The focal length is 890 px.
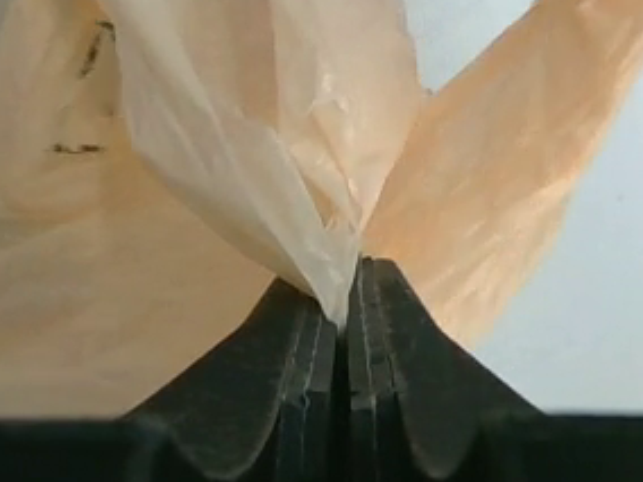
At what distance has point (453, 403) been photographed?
8.3cm

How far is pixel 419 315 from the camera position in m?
0.111

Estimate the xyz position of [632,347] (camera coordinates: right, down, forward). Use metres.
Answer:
(0.222, 0.075, 0.639)

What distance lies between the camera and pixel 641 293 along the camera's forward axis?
0.640 metres

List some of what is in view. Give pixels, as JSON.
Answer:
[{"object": "film", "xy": [191, 37]}]

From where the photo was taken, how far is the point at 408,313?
4.39 inches

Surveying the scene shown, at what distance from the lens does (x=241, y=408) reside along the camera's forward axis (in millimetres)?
84

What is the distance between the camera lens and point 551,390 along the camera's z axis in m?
0.590

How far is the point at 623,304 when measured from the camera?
2.062 feet

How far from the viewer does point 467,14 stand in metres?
0.516
